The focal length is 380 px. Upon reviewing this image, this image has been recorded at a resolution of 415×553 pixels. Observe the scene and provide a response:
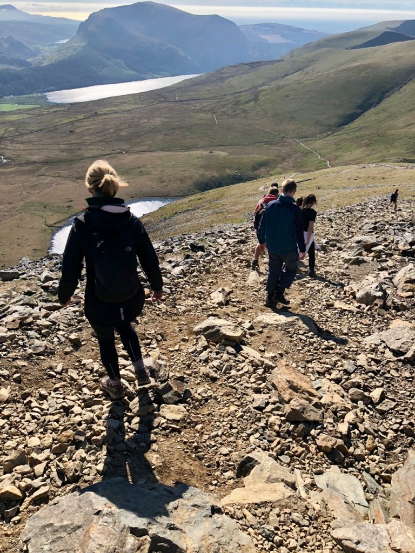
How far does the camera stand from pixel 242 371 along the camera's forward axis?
8.86m

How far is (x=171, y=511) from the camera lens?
17.2 ft

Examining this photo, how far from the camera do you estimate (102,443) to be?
21.7ft

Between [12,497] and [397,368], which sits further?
[397,368]

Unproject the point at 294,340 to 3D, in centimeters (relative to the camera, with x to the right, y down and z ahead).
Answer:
(236, 174, 1042)

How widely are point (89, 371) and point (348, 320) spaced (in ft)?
25.3

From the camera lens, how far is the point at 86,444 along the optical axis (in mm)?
6555

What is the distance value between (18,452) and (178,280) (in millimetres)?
8885

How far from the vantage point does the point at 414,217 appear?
2328cm

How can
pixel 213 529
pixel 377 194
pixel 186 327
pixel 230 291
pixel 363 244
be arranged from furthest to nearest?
pixel 377 194 → pixel 363 244 → pixel 230 291 → pixel 186 327 → pixel 213 529

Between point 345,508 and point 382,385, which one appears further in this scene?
point 382,385

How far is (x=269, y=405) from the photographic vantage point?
25.5ft

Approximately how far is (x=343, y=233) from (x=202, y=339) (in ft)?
51.6

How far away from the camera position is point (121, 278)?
621 cm

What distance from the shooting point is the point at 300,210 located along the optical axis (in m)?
11.5

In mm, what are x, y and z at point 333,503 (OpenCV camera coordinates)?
(1924, 3465, 5848)

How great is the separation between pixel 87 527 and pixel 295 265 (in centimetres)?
932

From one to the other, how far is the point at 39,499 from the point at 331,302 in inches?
403

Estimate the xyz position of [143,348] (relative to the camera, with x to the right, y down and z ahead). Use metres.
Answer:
(-1.65, 1.86, 9.87)

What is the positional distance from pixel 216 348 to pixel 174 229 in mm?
57093

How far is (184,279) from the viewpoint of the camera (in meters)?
14.6

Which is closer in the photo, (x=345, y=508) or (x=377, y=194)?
(x=345, y=508)

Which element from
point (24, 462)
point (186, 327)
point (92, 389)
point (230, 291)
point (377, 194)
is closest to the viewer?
point (24, 462)
